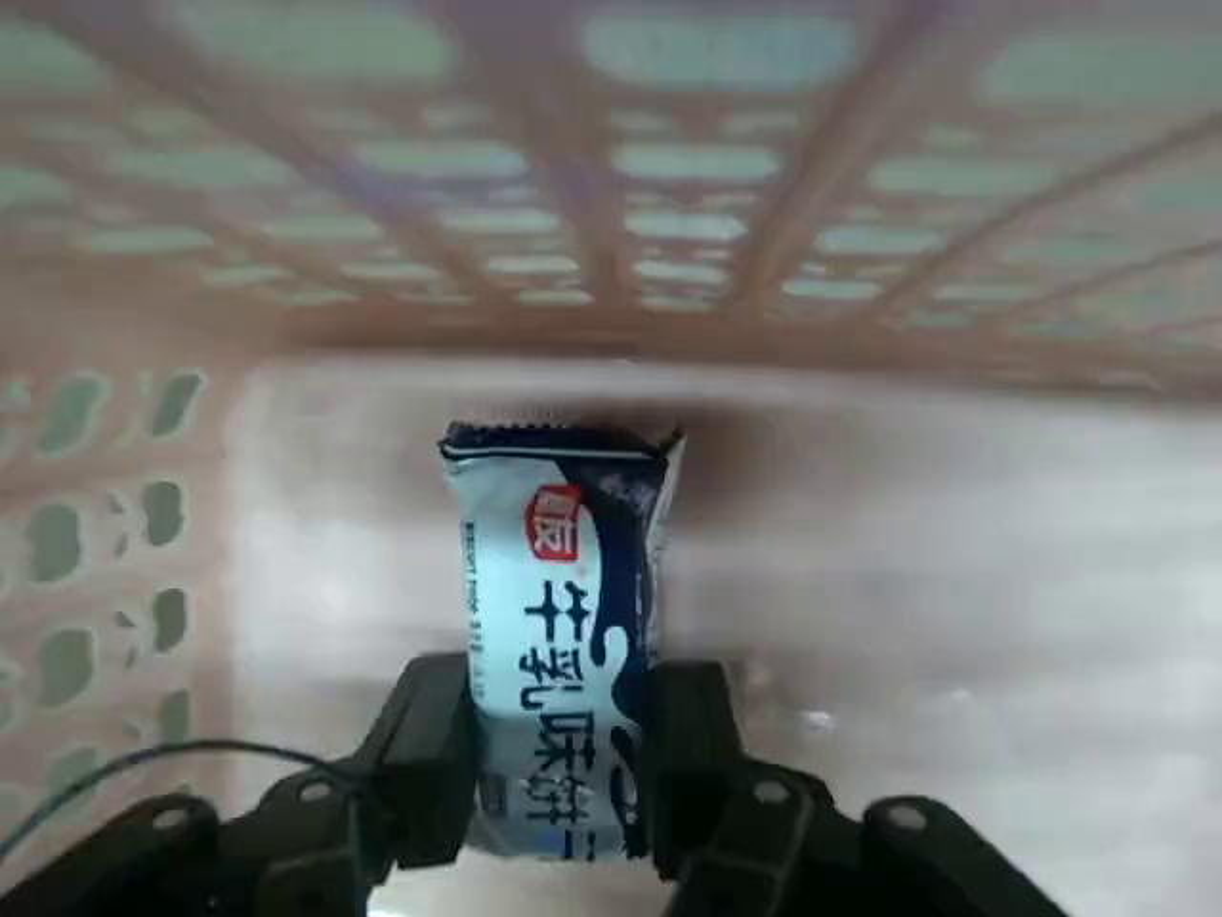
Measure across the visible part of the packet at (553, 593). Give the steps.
Real size ≈ 7.4 cm
Opposite edges: (540, 856), (562, 429)
Apparent size = √((562 − 540)² + (856 − 429)²) = 428 px
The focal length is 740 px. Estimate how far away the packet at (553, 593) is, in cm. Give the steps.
Distance = focal length × real size ÷ apparent size = 740 × 7.4 ÷ 428 = 12.8 cm
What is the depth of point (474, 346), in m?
0.16
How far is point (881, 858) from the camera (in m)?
0.09
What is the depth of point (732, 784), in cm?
10.3
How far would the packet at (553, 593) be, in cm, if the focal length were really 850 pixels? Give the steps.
Distance = focal length × real size ÷ apparent size = 850 × 7.4 ÷ 428 = 14.7 cm
